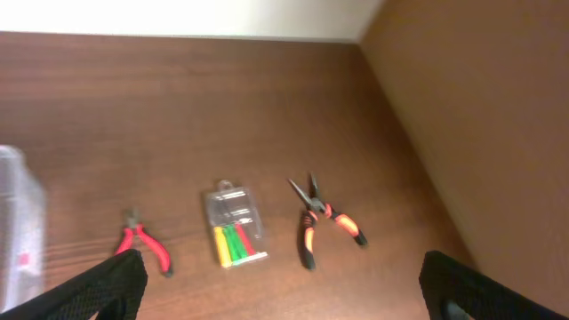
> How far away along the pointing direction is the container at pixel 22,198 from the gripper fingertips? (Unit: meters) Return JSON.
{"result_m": 0.184}
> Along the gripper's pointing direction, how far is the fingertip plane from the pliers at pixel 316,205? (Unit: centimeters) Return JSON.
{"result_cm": 33.7}
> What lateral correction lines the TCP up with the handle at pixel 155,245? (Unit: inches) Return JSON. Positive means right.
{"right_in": -6.7}
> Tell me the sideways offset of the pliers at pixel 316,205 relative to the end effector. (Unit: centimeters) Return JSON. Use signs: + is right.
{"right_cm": 5.6}
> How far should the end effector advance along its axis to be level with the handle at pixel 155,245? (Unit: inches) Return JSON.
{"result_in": 9.0}
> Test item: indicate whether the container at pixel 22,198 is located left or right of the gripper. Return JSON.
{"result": "left"}
